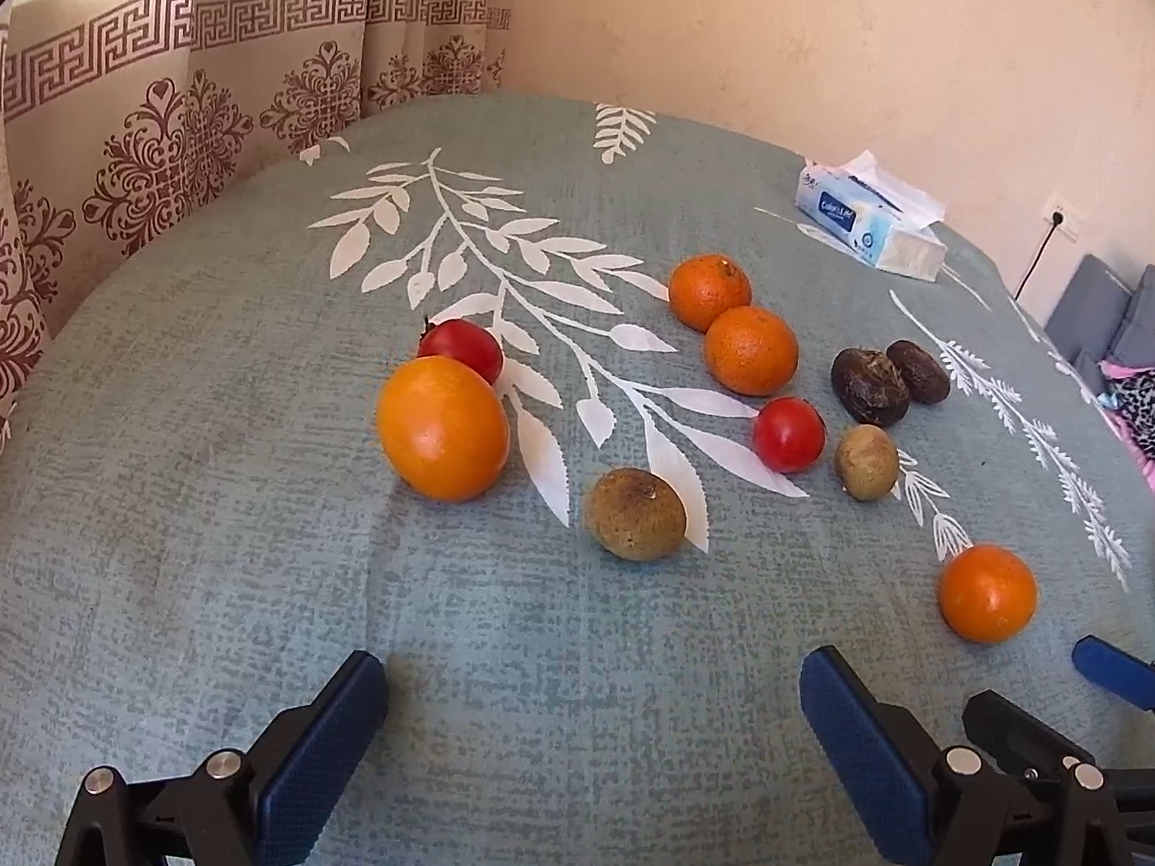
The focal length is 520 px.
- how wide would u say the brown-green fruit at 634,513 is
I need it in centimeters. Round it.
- Somewhere near 3 centimeters.
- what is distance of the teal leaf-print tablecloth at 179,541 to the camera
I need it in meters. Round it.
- Roughly 0.12 meters from the viewpoint.
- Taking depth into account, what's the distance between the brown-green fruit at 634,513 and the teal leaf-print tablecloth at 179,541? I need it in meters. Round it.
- Just about 0.13 meters.
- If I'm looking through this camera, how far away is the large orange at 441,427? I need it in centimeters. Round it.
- Close to 13 centimeters.
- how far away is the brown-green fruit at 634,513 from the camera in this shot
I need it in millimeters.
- Approximately 134 millimeters.
